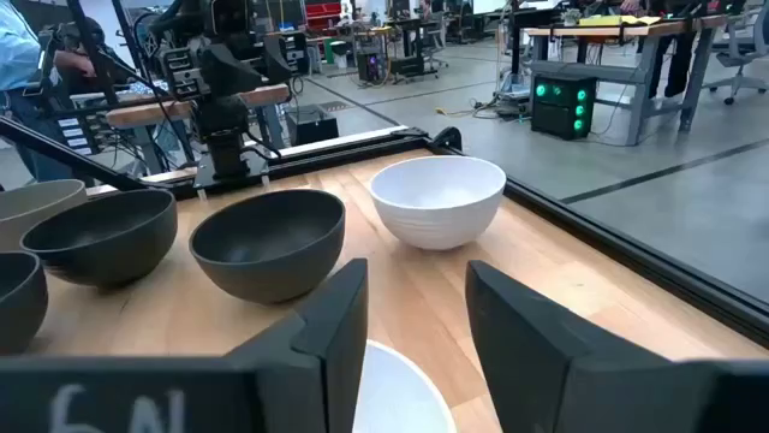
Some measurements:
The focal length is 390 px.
Query: If this photo were printed on thin paper and viewed from the printed side, on which side would the black bowl located at 266,245 be: left or right?
Result: left
Query: To centre the dark bowl located at 22,295 in a zoomed-in view, which direction should the view window pan, right or left?
Result: left
